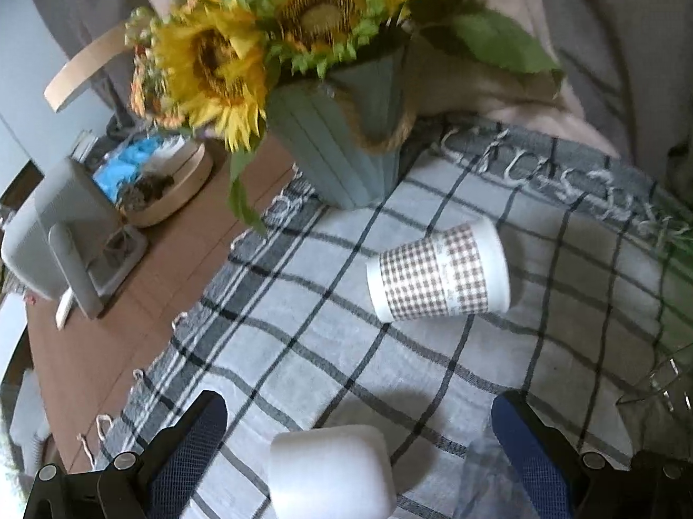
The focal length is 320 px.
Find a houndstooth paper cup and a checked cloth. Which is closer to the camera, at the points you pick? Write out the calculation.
Houndstooth paper cup: pixel (455, 270), depth ~ 20.2 cm
Checked cloth: pixel (619, 280), depth ~ 22.7 cm
Depths: 20.2 < 22.7
Closer: houndstooth paper cup
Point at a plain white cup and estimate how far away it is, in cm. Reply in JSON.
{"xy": [329, 477], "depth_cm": 15.2}
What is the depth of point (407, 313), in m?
0.225
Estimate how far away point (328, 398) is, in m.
0.235
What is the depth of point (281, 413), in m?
0.236
